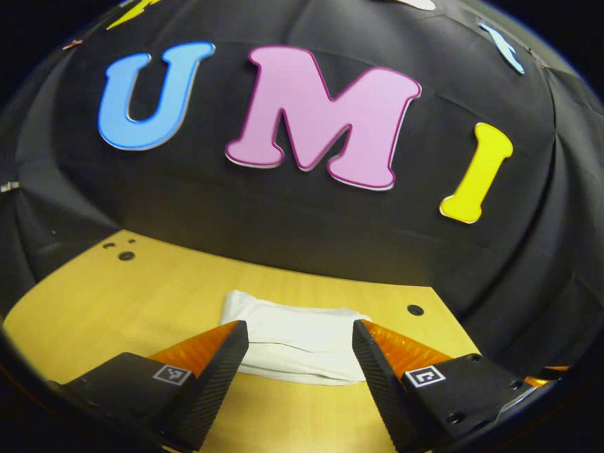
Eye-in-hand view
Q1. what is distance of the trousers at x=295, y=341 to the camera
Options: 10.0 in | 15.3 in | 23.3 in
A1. 15.3 in

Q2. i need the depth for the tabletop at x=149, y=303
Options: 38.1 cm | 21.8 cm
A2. 38.1 cm

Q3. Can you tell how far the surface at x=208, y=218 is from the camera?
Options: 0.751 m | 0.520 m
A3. 0.520 m

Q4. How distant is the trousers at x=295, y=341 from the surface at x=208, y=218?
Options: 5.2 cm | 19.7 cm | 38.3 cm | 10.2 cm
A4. 38.3 cm

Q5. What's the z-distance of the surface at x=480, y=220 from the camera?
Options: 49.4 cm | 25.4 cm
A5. 49.4 cm

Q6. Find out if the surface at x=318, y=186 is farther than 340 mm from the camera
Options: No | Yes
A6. Yes

